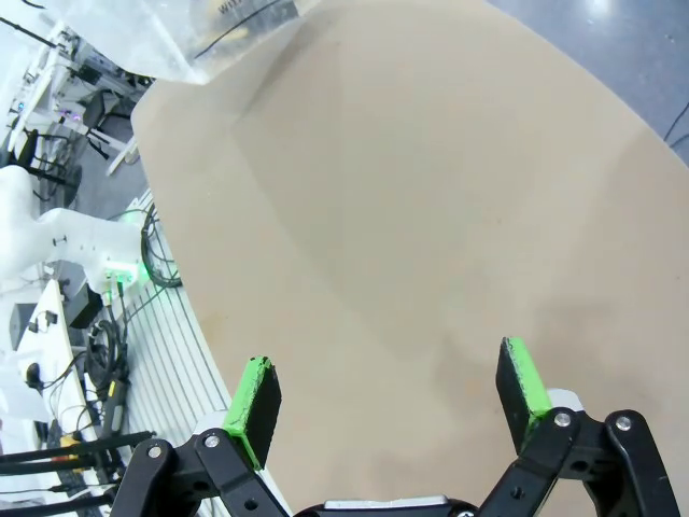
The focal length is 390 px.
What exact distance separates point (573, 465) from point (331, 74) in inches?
21.39

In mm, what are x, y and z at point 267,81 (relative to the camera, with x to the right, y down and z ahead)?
(-124, -295, 562)

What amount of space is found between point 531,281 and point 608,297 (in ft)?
0.269

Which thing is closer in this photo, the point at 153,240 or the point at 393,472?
the point at 393,472

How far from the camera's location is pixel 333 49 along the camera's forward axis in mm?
517

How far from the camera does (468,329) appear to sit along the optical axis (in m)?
0.372

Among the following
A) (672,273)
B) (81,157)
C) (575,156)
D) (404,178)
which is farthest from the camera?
(81,157)

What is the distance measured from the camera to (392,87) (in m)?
0.459

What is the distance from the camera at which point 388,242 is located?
1.398ft

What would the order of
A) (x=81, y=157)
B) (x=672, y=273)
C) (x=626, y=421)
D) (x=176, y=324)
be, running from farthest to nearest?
(x=81, y=157) → (x=176, y=324) → (x=672, y=273) → (x=626, y=421)

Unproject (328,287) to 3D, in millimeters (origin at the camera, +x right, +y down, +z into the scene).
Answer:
(-19, 23, 449)

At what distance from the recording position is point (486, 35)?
0.414 m

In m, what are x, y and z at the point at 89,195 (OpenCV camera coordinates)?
(-1.948, -0.544, 2.485)

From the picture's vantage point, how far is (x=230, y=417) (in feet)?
0.326

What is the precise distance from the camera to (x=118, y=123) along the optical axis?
240.7 cm

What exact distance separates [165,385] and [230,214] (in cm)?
43.8

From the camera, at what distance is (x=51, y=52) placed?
4.996 feet

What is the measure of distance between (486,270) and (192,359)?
1.911 feet

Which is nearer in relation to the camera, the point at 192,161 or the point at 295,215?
the point at 295,215

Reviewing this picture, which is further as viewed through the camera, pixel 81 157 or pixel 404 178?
pixel 81 157

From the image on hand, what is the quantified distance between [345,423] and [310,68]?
0.488 meters

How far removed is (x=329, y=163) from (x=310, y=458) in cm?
36.2

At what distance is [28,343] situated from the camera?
39.47 inches
